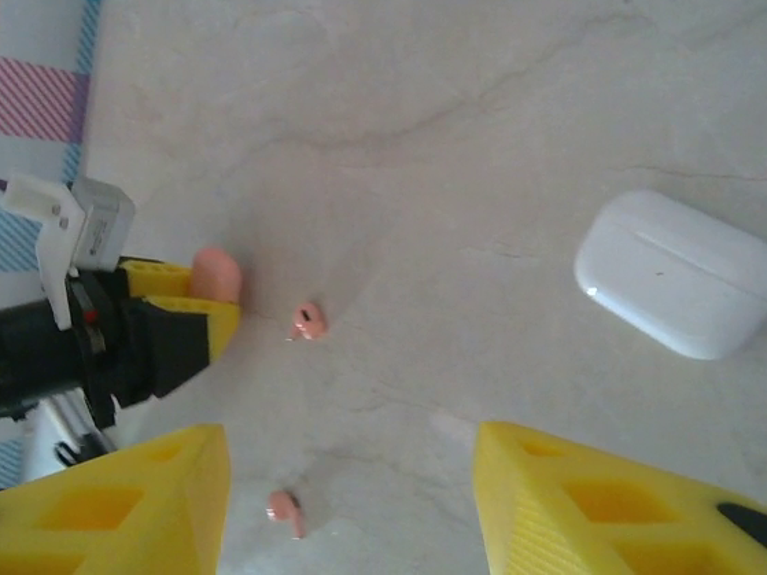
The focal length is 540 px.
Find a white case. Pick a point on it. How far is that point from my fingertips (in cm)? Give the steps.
Where the fingertips would meet: pixel (349, 451), depth ≈ 9.3 cm
White case: pixel (681, 272), depth ≈ 17.5 cm
Ahead = object depth − fingertip depth = 17.5 − 9.3 = 8.2 cm
Right of the fingertips ≈ 11.0 cm
Down from the fingertips ≈ -2.7 cm
Straight-line distance = √(ahead² + right² + down²) = √(8.2² + 11.0² + (-2.7)²) = 14.0 cm
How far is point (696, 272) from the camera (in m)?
0.172
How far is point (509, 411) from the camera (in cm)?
24.1
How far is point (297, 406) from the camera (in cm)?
34.5
